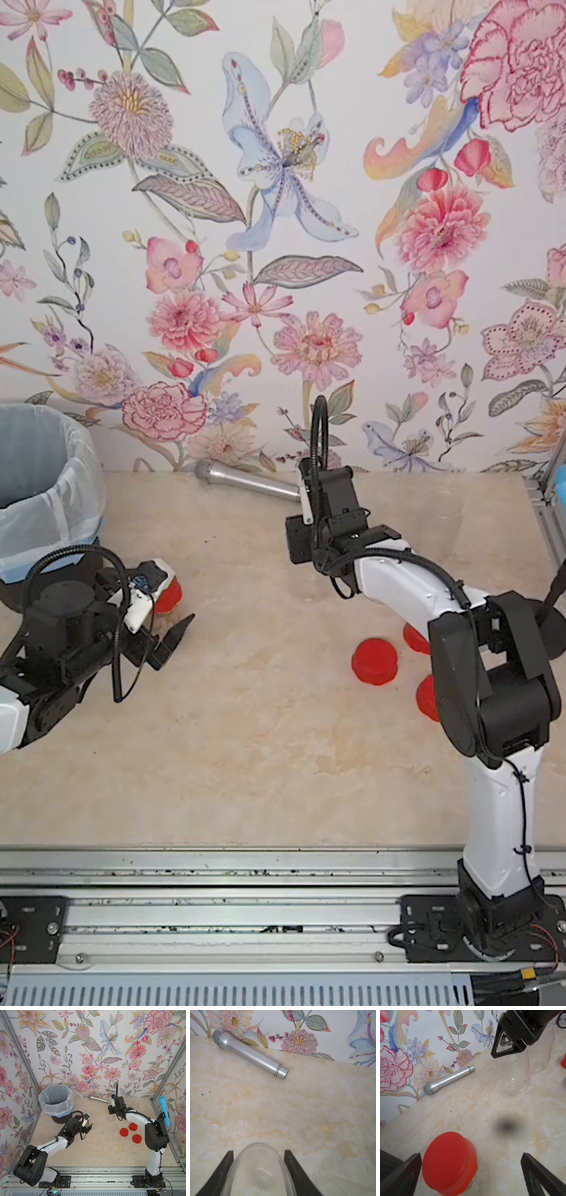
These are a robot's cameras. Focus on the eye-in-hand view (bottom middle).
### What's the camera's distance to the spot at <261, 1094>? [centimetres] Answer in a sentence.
The spot at <261, 1094> lies at roughly 25.2 centimetres from the camera.

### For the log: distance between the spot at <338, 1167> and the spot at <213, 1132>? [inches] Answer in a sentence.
A straight line from the spot at <338, 1167> to the spot at <213, 1132> would be 10.0 inches long.

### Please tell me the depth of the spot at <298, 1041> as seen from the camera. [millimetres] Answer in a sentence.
The z-distance from the camera to the spot at <298, 1041> is 283 millimetres.

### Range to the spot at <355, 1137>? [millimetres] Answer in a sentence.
Relative to the camera, the spot at <355, 1137> sits at a depth of 255 millimetres.

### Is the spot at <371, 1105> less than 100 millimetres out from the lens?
no

